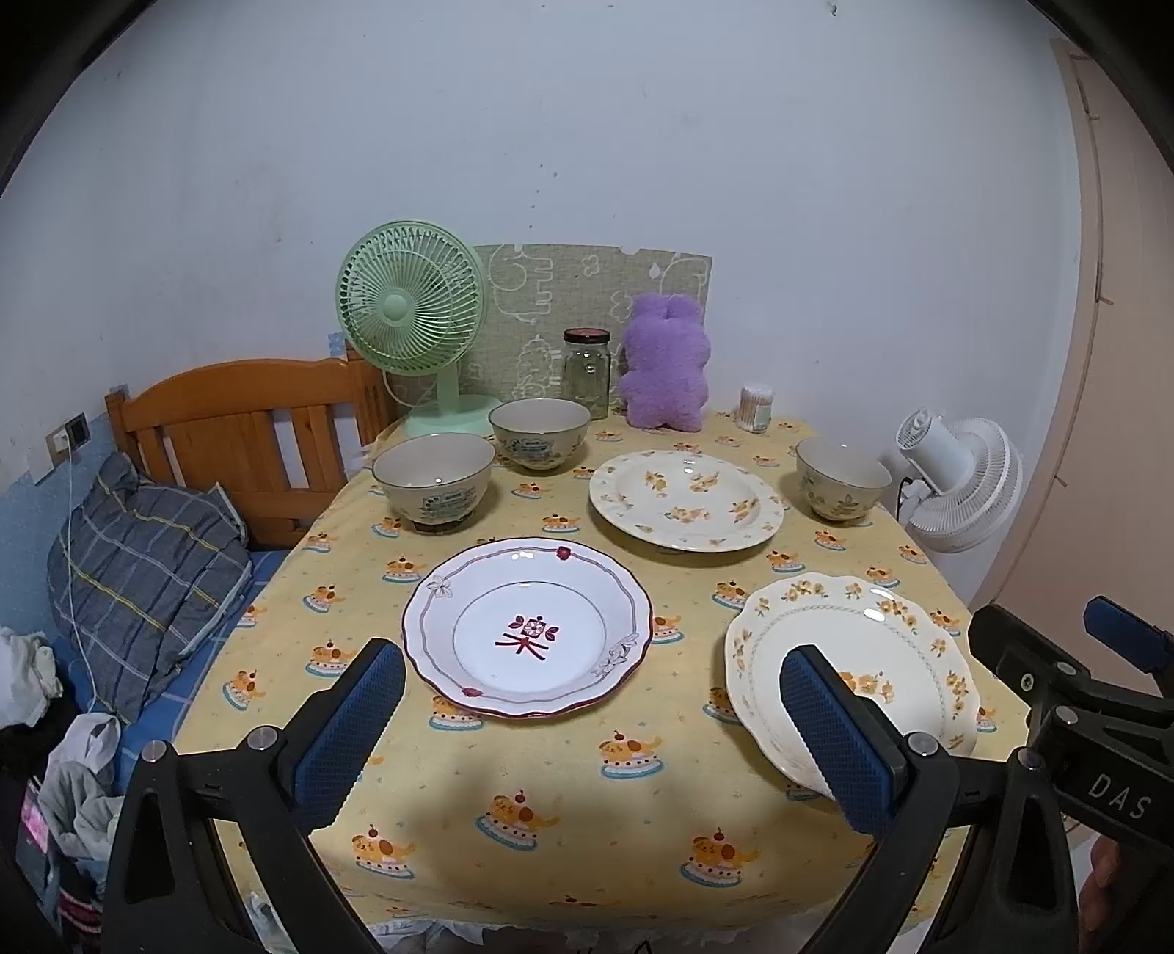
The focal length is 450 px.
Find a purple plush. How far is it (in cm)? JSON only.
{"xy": [666, 343], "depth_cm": 64.4}
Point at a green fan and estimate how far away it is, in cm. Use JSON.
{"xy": [409, 296], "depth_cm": 47.0}
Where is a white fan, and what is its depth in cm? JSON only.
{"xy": [968, 461], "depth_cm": 61.9}
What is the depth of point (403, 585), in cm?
37.1
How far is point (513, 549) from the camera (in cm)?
37.6
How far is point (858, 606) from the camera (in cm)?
33.2
